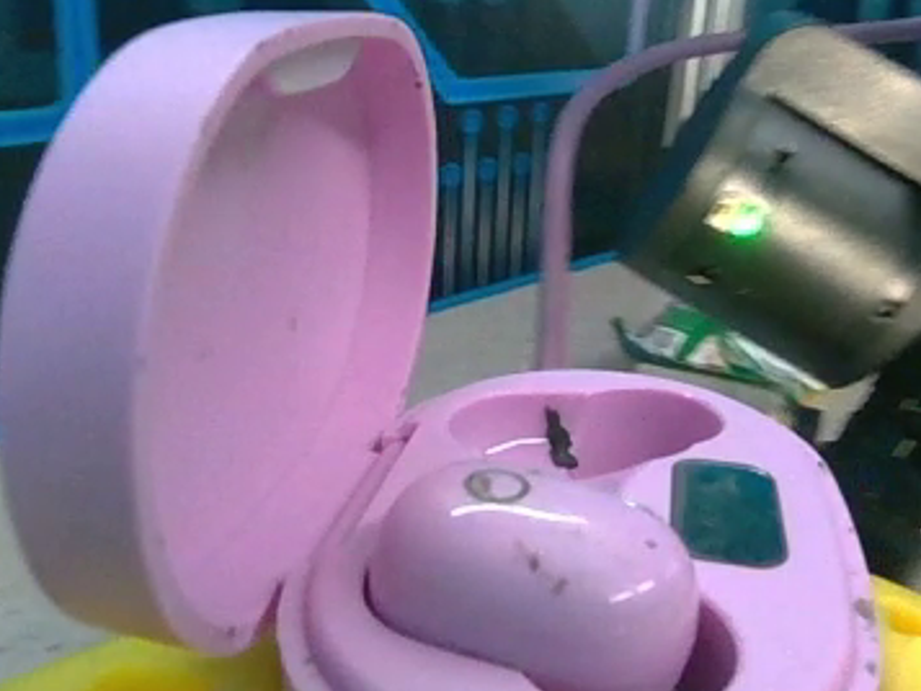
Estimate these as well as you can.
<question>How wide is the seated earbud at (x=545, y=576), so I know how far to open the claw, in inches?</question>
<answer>0.5 in.</answer>
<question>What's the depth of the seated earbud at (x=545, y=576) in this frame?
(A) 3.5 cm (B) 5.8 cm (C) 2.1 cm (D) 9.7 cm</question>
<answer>B</answer>
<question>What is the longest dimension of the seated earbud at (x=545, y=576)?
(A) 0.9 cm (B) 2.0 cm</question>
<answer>B</answer>
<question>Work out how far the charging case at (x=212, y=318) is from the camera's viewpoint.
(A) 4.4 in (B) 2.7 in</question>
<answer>B</answer>
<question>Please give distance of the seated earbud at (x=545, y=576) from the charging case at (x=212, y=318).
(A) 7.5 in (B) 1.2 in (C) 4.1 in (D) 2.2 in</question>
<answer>B</answer>
